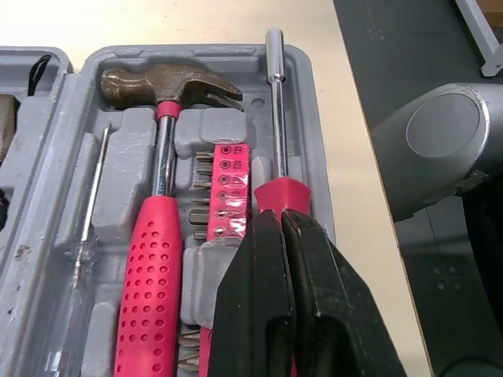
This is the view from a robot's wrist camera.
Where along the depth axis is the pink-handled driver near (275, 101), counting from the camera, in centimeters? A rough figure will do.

Approximately 14 cm.

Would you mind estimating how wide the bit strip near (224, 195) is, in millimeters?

Approximately 17 mm.

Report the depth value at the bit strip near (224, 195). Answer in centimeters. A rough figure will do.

Approximately 13 cm.

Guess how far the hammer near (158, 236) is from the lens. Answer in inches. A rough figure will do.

Approximately 5 in.

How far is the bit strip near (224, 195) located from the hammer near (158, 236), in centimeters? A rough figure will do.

Approximately 3 cm.

